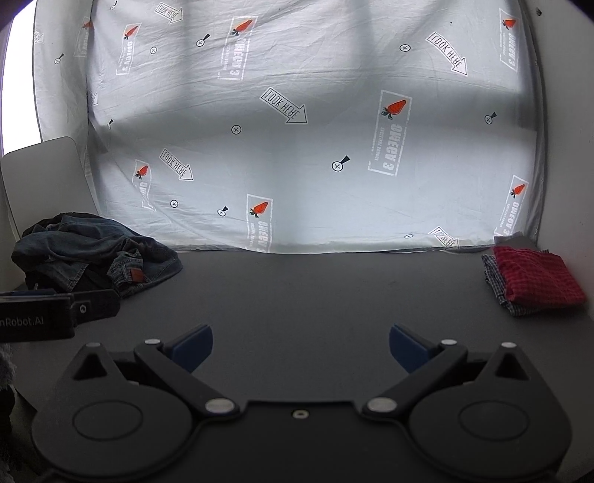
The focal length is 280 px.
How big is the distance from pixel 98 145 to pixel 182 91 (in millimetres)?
474

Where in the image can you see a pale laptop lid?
(45, 178)

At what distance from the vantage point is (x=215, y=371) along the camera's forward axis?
18.68 inches

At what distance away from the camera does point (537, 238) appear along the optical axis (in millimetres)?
690

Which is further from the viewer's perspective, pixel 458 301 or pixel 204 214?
pixel 204 214

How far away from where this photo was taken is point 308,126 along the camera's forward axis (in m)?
0.680

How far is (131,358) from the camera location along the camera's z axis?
76mm

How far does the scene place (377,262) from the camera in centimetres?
80.4

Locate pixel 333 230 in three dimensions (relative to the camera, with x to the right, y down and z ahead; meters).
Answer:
(0.094, -0.084, 0.834)

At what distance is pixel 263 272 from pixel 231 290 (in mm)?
115

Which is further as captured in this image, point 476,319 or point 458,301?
point 458,301

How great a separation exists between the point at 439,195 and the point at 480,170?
0.165m

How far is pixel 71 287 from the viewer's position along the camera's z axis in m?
0.587

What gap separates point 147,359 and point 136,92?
102.4cm

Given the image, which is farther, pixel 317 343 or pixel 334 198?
pixel 334 198

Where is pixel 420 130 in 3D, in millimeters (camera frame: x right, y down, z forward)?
(314, -341, 630)

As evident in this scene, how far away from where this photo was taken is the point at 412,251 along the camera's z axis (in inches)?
33.33

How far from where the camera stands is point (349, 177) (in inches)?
28.55
